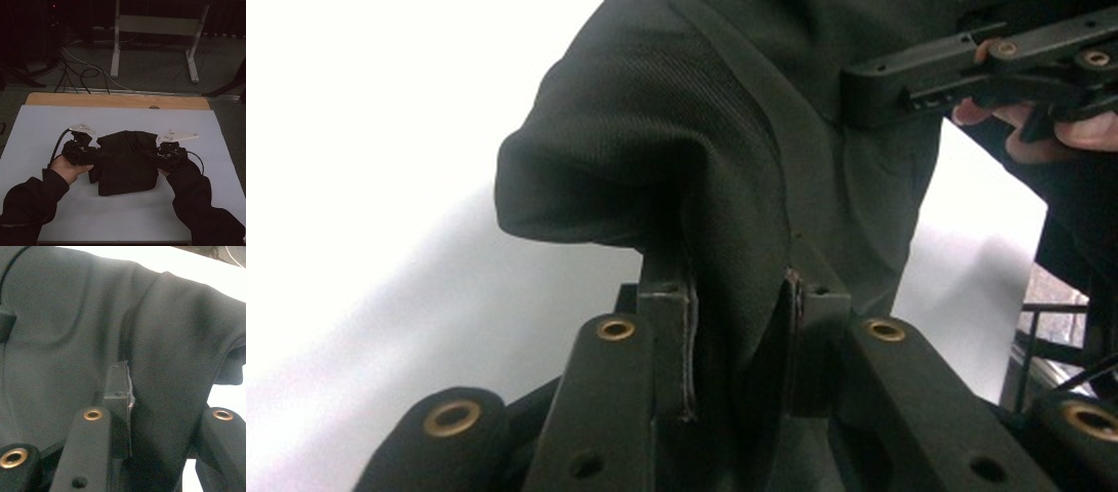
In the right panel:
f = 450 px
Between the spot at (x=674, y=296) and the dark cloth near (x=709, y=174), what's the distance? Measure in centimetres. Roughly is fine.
about 2 centimetres
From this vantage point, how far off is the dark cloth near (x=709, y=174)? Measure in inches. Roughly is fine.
about 3 inches
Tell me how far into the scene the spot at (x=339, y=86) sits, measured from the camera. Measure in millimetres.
about 243 millimetres
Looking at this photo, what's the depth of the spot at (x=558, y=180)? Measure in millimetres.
about 93 millimetres
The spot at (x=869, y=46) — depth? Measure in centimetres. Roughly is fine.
about 15 centimetres
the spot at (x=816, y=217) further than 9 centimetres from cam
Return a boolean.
true
